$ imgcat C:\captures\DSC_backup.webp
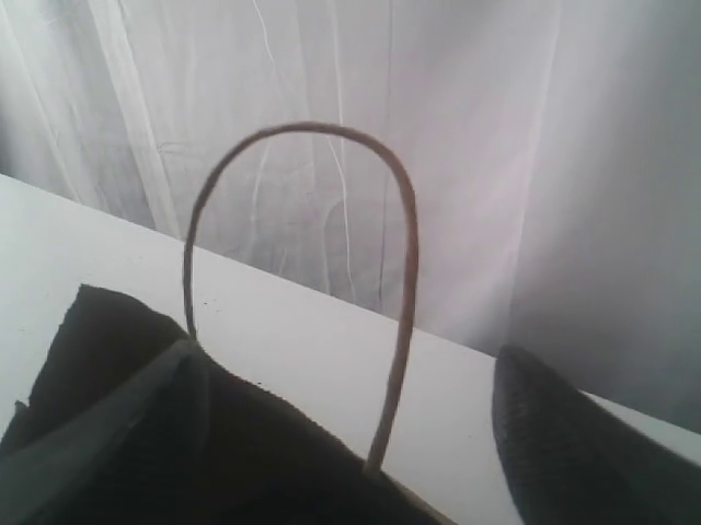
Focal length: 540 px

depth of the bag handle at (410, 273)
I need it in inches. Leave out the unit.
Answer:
26.2
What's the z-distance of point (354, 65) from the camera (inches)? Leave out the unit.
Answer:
22.1
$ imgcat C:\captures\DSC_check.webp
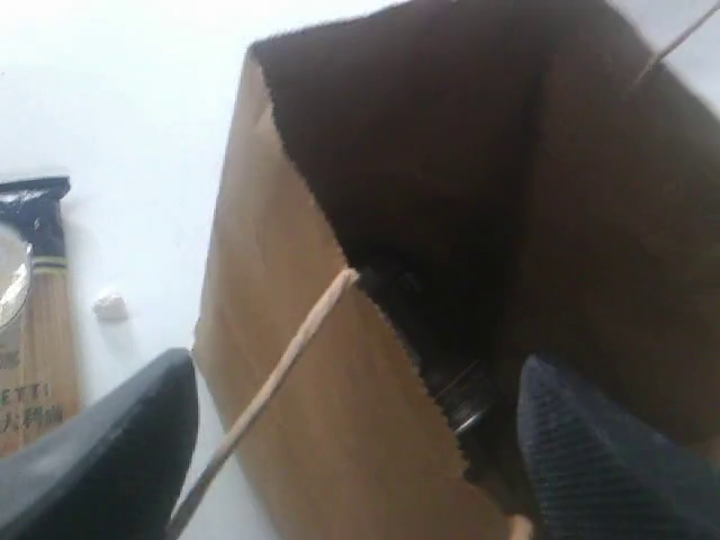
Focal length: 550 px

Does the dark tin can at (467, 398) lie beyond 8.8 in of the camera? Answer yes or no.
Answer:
no
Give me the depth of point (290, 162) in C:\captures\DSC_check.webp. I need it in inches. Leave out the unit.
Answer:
5.8
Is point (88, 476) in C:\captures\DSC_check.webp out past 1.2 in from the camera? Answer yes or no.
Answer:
yes
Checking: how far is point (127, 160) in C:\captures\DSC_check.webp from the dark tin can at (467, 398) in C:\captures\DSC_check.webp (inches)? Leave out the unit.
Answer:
15.7
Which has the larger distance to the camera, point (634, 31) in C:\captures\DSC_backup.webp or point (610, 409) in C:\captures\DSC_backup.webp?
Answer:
point (610, 409) in C:\captures\DSC_backup.webp
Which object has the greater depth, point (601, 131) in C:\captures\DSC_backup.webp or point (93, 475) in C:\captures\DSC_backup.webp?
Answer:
point (601, 131) in C:\captures\DSC_backup.webp
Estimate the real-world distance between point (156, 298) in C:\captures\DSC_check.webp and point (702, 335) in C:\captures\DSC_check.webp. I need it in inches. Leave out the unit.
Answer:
12.9
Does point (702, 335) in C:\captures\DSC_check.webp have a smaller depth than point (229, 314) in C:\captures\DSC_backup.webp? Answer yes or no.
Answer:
yes
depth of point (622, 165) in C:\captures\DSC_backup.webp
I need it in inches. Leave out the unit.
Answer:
17.9
